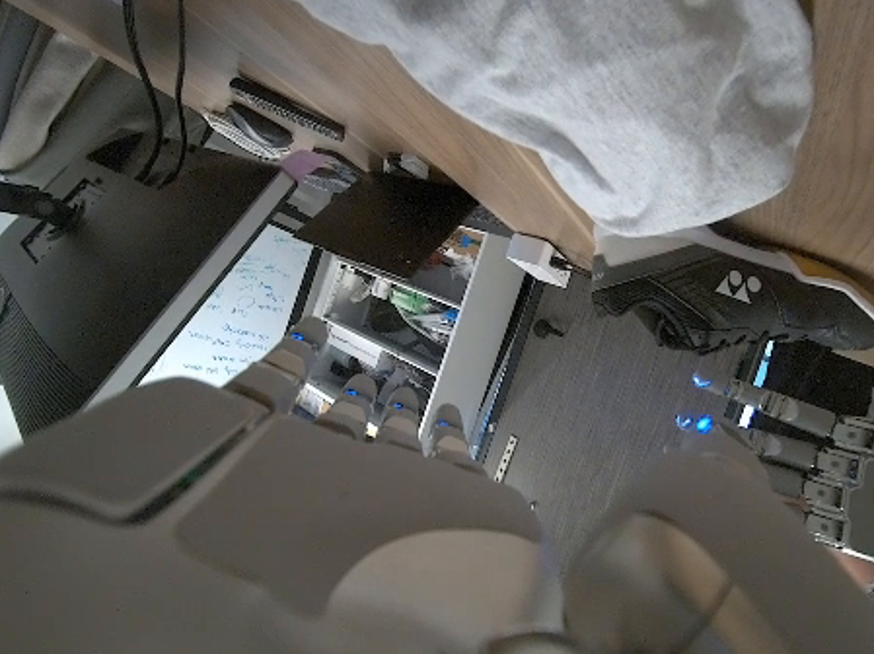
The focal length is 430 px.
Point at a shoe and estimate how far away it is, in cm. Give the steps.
Pixel: (717, 292)
Edge pixels: (592, 293), (859, 287)
Size in the image = √((859 − 592)² + (293 − 287)²) = 267 px
Physical size ≈ 24.5 cm
Depth = focal length × physical size / size in the image = 430 × 24.5 / 267 = 39.5 cm
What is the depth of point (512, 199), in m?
0.61
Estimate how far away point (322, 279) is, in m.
2.23
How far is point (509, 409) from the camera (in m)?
2.19
